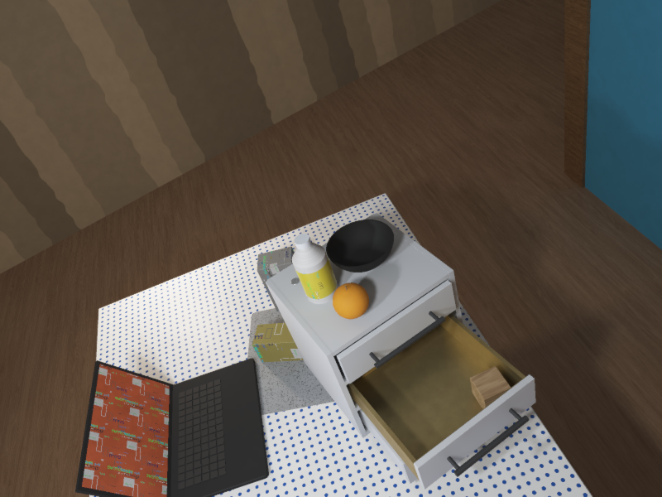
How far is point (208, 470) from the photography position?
4.160ft

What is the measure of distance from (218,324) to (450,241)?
150.6 centimetres

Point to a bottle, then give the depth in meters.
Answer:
(314, 270), 1.090 meters

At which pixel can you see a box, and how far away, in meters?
[275, 343], 1.407 meters

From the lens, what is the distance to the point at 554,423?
1.996m

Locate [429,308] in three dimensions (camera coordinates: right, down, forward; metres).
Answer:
(0.192, 0.118, 1.121)

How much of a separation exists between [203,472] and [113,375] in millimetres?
326

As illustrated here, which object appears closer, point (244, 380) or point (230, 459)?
point (230, 459)

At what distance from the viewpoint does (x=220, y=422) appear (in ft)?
4.445

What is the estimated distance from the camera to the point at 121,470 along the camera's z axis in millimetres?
1213

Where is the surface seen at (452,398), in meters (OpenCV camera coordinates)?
(0.240, 0.297, 1.130)

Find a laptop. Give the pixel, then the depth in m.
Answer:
(172, 434), 1.367 m

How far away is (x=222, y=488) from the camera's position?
4.032 ft

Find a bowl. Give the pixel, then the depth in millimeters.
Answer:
(360, 245), 1239 millimeters

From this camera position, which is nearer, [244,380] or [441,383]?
[441,383]

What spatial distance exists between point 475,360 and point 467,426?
20.9 centimetres

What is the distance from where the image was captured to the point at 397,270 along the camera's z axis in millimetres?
1163

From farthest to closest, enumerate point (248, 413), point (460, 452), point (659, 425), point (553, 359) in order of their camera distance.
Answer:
1. point (553, 359)
2. point (659, 425)
3. point (248, 413)
4. point (460, 452)

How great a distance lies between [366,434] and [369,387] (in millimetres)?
120

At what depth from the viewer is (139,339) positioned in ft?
5.444

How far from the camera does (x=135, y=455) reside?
1.261 metres
